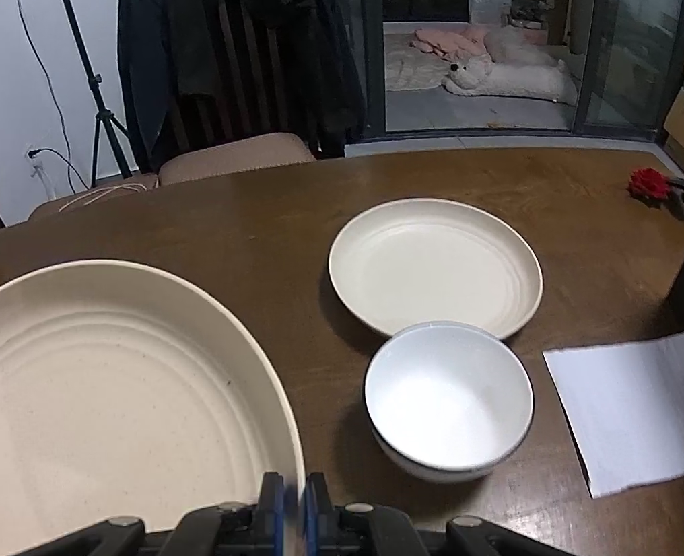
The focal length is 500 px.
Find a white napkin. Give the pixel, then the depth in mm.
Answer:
(634, 413), 353 mm

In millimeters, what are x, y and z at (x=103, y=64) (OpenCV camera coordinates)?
(-755, -741, 1417)

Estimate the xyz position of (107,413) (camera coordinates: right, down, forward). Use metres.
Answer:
(-0.087, 0.049, 0.166)

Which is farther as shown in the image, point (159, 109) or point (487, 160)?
point (159, 109)

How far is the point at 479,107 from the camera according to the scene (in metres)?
2.428

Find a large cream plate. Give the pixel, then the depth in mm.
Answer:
(89,420), 165 mm

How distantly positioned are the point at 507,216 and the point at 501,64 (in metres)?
2.426

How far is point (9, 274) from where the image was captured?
51.7 centimetres

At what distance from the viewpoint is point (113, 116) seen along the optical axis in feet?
5.015

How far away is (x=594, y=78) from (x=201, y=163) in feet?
6.309

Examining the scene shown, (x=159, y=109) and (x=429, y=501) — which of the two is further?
(x=159, y=109)

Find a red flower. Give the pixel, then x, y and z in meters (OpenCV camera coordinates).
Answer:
(647, 184), at (0.400, -0.138, 0.560)

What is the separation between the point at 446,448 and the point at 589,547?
0.130m

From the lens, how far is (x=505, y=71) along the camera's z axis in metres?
2.477

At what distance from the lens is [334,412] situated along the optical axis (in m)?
0.369

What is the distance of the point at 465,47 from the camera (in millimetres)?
2815

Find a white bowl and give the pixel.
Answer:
[449,406]

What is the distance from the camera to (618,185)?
0.596 m

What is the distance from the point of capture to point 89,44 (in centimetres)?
134.8

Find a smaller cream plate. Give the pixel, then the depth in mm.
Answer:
(435,265), 469 mm

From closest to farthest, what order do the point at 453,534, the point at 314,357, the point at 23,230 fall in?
the point at 453,534 < the point at 314,357 < the point at 23,230

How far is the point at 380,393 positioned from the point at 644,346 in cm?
27.1
